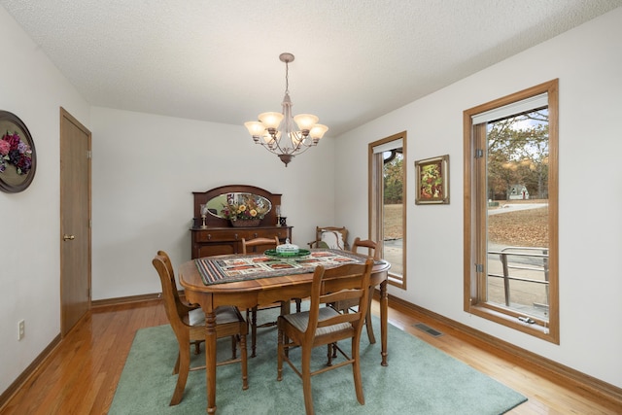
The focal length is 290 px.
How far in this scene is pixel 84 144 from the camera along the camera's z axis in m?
3.48

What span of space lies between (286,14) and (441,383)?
9.06 feet

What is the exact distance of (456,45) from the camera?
2367 mm

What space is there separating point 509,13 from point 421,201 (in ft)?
6.40

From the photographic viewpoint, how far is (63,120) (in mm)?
2855

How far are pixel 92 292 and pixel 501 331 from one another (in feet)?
15.0

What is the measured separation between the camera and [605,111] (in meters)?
2.01

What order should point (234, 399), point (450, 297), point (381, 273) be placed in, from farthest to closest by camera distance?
point (450, 297), point (381, 273), point (234, 399)

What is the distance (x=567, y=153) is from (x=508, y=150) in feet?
1.87

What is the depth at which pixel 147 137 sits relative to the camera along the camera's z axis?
401cm

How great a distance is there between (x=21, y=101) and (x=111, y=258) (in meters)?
2.25

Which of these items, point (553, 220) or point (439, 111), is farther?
point (439, 111)

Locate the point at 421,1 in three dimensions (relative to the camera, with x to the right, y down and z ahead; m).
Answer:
(0.70, -1.30, 1.86)

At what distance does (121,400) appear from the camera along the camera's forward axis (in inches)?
74.4

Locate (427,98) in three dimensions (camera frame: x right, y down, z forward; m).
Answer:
(1.35, -1.27, 3.42)

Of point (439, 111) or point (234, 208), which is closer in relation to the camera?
point (439, 111)

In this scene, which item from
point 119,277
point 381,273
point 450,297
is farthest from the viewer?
point 119,277

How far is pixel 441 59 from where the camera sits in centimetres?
260

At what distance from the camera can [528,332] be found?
7.91ft

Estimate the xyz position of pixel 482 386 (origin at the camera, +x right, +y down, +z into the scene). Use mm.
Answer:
(1190, 1240, 2043)

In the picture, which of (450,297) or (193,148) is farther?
(193,148)

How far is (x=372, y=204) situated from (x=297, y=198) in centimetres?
128

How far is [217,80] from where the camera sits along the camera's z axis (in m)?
2.97
